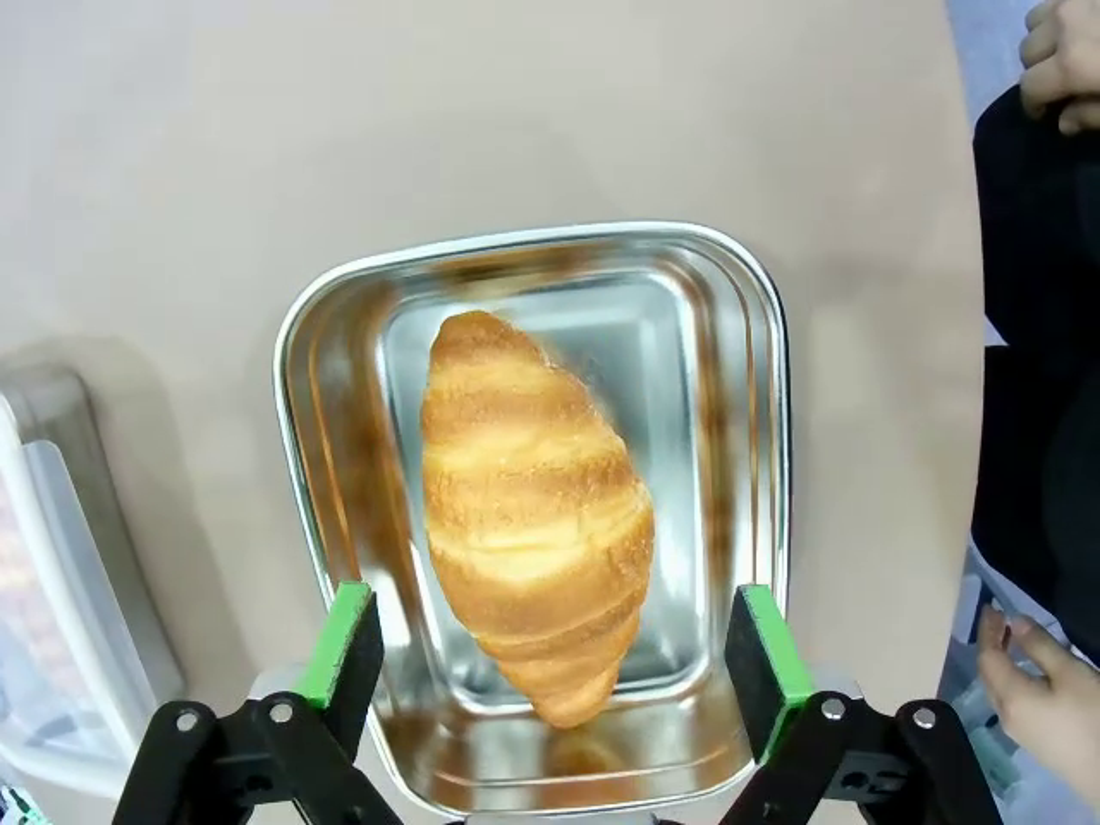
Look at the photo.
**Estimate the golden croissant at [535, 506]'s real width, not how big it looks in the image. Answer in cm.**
7 cm

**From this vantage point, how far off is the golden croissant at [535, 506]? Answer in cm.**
16 cm

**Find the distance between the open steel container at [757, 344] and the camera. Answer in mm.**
155 mm

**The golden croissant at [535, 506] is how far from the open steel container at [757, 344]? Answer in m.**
0.07 m

